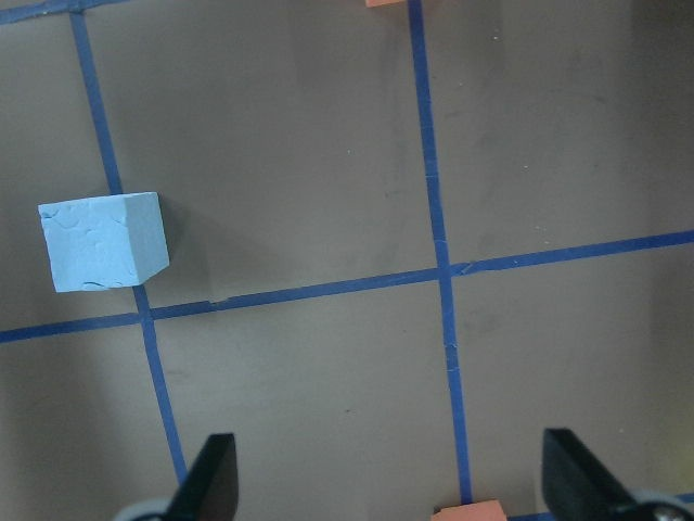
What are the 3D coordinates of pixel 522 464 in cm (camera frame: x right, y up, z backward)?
(15.1, -17.8, -44.0)

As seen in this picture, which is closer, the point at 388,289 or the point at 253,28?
the point at 253,28

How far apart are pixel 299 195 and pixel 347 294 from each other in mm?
88

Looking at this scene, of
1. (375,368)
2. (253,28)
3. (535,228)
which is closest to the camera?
(253,28)

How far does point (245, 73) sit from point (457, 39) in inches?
6.14

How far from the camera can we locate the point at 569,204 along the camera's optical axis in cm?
39.0

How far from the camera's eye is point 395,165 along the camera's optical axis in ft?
1.263

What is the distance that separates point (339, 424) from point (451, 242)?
0.597 feet

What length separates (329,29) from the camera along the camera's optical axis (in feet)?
1.195

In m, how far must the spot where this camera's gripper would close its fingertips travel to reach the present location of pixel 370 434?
0.290

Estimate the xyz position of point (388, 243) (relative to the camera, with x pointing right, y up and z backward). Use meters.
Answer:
(0.031, 0.013, -0.398)

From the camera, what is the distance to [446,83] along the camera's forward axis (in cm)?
37.2

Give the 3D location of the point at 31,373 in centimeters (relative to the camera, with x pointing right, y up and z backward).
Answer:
(-26.8, -9.6, -42.5)

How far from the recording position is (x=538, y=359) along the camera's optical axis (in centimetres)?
41.9

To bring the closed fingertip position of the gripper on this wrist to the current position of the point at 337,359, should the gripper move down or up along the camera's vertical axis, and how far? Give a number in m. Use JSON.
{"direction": "down", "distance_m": 0.025}

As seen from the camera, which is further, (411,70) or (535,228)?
(535,228)

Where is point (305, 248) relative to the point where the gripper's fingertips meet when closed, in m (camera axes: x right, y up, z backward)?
(-0.047, 0.068, -0.239)

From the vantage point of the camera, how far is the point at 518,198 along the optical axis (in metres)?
0.390

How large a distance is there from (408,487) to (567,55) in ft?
1.228

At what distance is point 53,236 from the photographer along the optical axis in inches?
13.34

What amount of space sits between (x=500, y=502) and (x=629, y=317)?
19.6cm

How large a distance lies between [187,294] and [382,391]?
0.591 ft

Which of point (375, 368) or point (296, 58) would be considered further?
point (375, 368)

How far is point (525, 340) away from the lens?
415 mm

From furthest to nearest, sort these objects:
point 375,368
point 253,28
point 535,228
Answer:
point 375,368 → point 535,228 → point 253,28

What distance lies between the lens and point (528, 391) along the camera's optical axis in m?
0.425

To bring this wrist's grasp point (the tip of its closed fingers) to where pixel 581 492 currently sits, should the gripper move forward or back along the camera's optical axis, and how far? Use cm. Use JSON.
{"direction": "back", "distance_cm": 4.0}
